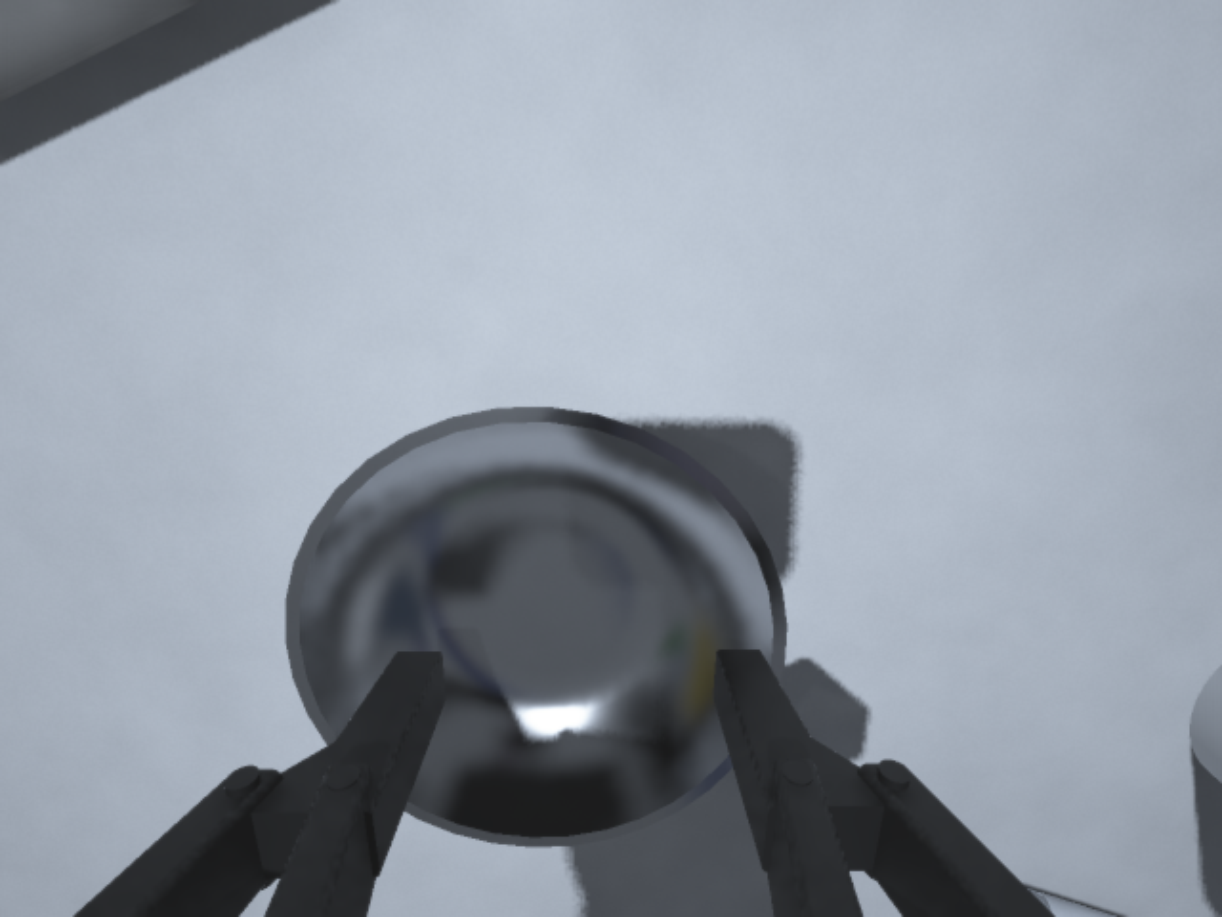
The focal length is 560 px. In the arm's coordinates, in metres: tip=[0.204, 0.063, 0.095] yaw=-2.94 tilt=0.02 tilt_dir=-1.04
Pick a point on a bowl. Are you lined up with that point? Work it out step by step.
Bowl: pixel (539, 618)
Where the gripper would land: (583, 619)
Gap right in the image ≈ -0.011 m
Gap up in the image ≈ 0.000 m
Image right, in the arm's axes = (cos(yaw), sin(yaw)) = (cos(-2.94), sin(-2.94)) = (-0.980, -0.200)
Image up, in the arm's axes = (-sin(yaw), cos(yaw)) = (0.200, -0.980)
Move = gap right × image right + gap up × image up = -0.011 × (-0.980, -0.200) + 0.000 × (0.200, -0.980) = (0.011, 0.002) m
New position = tip + move = (0.204, 0.063) + (0.011, 0.002) = (0.215, 0.065) m
Distance to move = √(0.011² + 0.002²) = 0.011 m
Lined up (within 0.02 m)? 0.011 < 0.02, so yes
